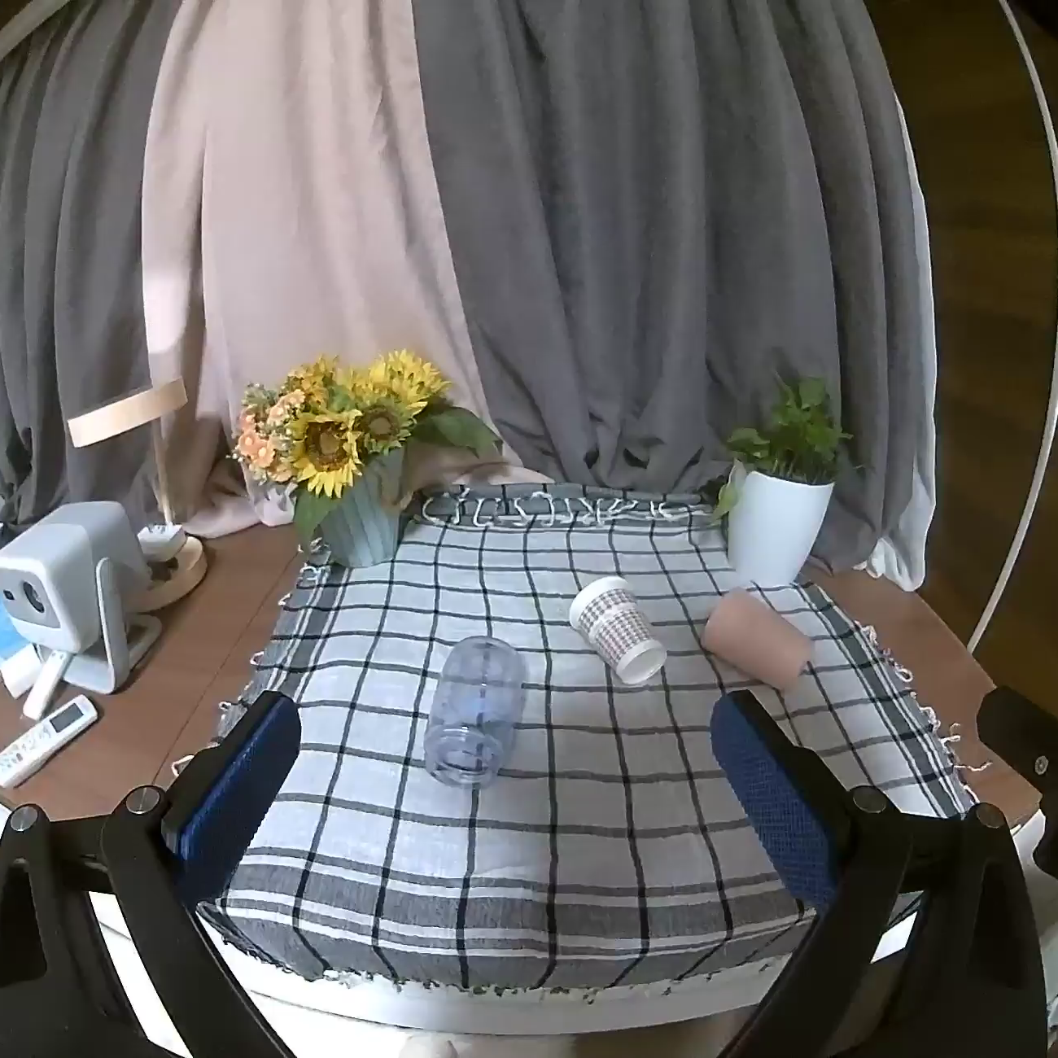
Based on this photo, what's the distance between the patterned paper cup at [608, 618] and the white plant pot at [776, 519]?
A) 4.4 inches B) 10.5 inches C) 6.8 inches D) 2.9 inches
B
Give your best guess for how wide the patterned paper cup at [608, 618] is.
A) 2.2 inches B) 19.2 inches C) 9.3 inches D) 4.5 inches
A
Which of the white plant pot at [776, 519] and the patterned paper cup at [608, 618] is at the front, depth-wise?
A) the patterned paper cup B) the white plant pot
A
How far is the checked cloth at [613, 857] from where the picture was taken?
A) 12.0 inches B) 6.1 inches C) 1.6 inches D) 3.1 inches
A
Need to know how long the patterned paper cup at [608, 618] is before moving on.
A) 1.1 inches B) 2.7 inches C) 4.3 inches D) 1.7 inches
C
